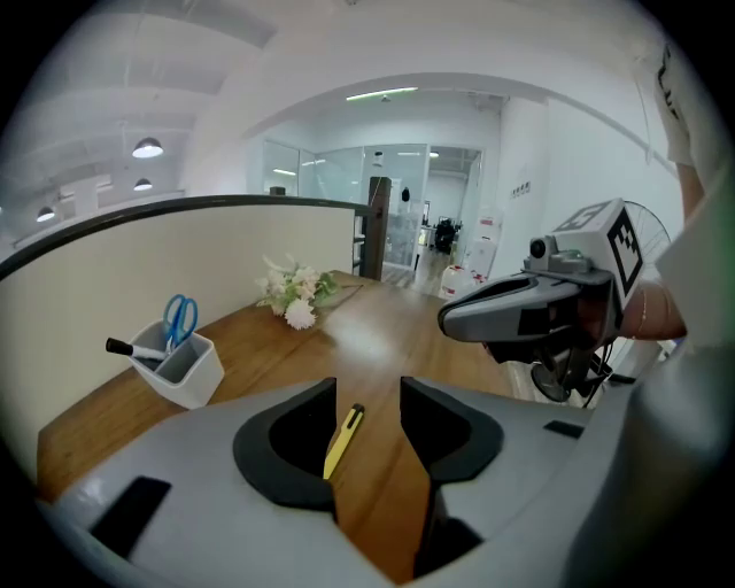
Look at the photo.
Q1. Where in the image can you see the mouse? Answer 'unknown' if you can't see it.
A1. unknown

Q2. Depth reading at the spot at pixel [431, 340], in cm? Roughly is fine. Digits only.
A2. 34

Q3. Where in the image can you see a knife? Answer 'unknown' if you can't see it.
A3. [342, 439]

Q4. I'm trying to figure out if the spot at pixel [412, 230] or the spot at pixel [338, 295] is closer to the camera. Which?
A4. spot at pixel [338, 295]

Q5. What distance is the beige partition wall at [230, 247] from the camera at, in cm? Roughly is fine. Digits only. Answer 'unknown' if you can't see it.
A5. 35

